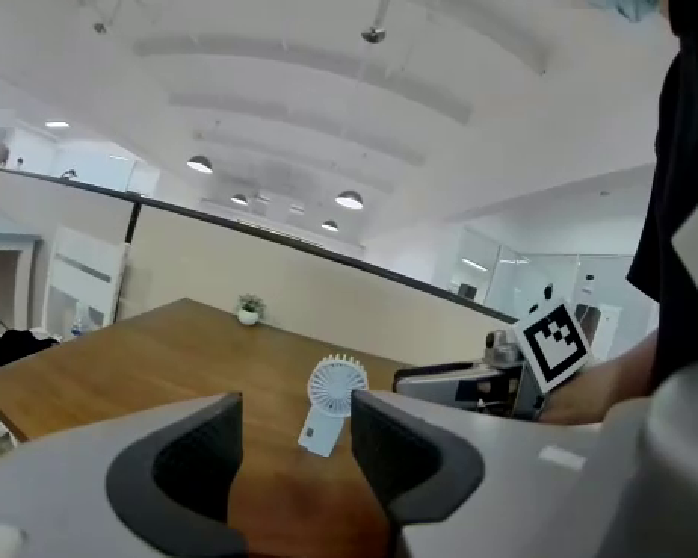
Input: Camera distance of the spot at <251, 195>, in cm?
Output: Close to 598.9 cm.
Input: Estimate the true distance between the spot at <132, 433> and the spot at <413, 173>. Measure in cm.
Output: Looks like 525.9 cm.
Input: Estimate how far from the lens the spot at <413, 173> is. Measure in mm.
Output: That's 4572 mm.
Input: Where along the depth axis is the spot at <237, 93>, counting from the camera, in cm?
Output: Maybe 296.7 cm.
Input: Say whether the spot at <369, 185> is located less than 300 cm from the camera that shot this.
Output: No
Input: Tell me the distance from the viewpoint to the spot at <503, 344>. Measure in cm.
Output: Roughly 21.6 cm.
